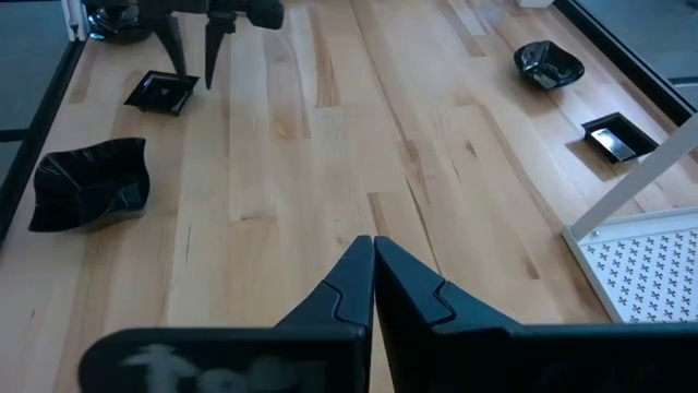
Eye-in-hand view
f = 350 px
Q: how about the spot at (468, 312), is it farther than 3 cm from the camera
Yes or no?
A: yes
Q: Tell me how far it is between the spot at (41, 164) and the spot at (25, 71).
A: 21.9 cm
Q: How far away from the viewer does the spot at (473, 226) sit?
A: 33.3 cm
